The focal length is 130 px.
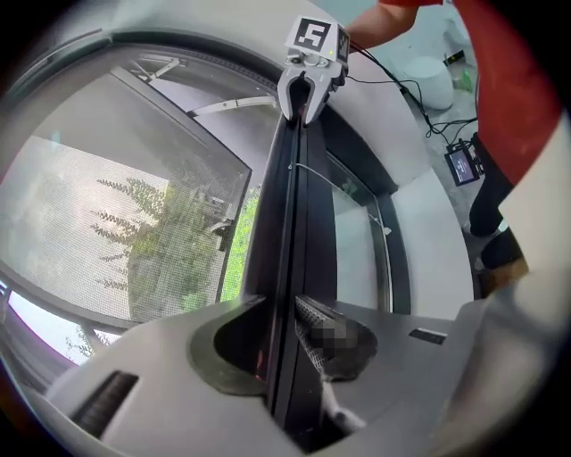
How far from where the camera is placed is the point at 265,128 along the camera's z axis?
45.6 centimetres

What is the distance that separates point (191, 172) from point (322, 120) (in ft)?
1.621

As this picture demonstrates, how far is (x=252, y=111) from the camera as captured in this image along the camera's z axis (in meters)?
0.373

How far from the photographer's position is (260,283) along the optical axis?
4.15 inches

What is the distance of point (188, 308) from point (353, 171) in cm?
84.0

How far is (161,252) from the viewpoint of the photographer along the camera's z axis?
0.301m

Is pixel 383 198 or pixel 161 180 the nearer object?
pixel 161 180

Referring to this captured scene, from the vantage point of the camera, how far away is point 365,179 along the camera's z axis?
61.1 centimetres

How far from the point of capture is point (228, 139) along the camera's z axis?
47.9cm

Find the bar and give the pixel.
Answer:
(284, 268)

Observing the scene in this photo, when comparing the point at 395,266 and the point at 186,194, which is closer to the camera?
the point at 186,194

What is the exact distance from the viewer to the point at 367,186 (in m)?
0.646

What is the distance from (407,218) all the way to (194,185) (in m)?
0.954

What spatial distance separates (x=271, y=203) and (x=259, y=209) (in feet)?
0.046

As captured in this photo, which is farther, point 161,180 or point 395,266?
point 395,266

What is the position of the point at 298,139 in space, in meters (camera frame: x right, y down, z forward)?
(0.021, -0.131, 0.180)

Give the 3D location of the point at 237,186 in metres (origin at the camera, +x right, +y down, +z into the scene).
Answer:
(-0.196, -0.178, 0.544)

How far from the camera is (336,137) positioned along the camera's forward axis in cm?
44.5
